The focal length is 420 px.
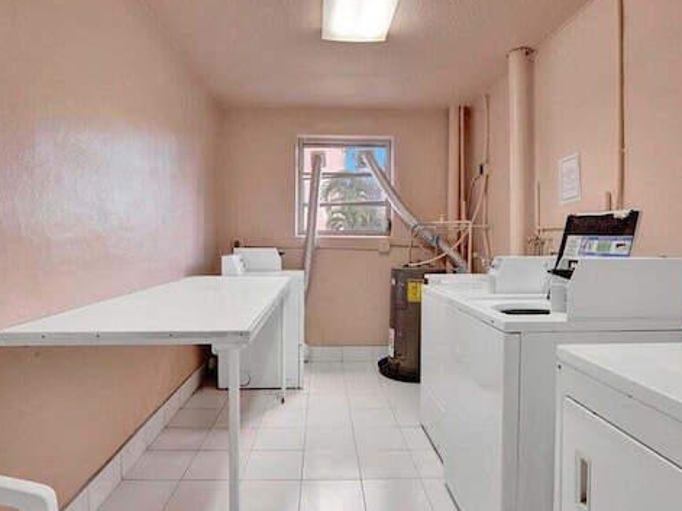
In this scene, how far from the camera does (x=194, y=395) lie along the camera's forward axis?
10.2ft

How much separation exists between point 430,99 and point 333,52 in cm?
121

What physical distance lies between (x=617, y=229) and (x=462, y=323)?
0.77 m

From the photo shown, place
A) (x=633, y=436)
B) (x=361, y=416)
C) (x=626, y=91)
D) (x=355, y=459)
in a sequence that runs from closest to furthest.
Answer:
(x=633, y=436) → (x=626, y=91) → (x=355, y=459) → (x=361, y=416)

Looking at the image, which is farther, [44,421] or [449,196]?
[449,196]

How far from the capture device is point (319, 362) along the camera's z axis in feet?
12.8

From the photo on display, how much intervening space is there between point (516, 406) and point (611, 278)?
52cm

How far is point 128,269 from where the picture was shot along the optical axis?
2.05m

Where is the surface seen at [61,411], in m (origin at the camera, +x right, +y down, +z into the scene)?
(-1.01, 0.56, 1.55)

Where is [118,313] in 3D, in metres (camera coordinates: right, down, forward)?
(-0.80, 0.21, 1.52)

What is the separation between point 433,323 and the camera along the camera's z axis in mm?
2253

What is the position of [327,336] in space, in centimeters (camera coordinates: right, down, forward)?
(-12, 74, 393)

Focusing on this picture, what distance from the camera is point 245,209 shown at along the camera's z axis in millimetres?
3875

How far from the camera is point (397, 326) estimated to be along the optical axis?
3.53 m

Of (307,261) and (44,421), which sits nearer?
(44,421)

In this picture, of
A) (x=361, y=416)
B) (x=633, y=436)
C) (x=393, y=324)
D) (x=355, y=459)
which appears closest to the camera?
(x=633, y=436)

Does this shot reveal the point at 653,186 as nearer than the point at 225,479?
Yes

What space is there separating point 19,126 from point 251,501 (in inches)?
65.6

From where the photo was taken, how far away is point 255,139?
383 cm

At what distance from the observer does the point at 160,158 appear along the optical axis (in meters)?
2.44

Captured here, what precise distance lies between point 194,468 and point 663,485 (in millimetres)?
2002

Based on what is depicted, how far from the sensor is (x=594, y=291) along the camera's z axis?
1.38 meters

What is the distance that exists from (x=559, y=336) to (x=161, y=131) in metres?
2.28
